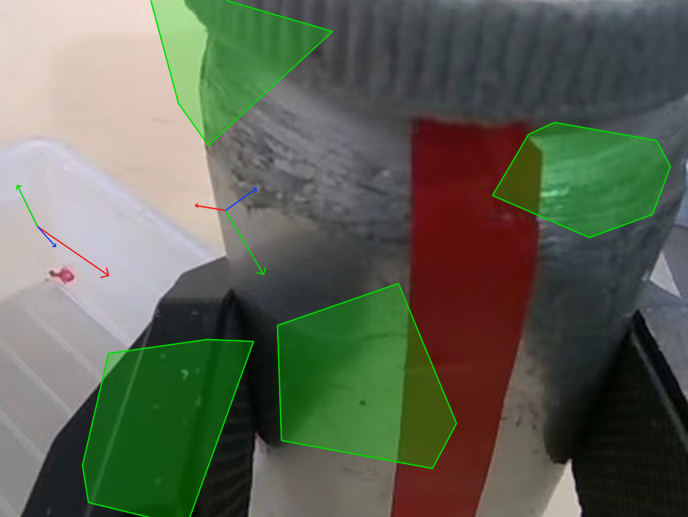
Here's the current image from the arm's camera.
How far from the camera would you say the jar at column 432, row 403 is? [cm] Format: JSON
{"value_cm": 6.9}
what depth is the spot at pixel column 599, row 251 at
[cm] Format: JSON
{"value_cm": 6.1}
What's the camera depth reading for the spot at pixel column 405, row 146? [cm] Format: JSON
{"value_cm": 5.6}
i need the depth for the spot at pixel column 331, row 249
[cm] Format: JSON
{"value_cm": 6.1}
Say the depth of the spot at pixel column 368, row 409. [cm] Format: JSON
{"value_cm": 7.1}
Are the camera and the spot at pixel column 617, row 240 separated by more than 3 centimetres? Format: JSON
{"value": true}
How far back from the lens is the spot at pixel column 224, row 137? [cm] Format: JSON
{"value_cm": 6.5}
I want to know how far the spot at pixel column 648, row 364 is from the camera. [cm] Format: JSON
{"value_cm": 7.0}
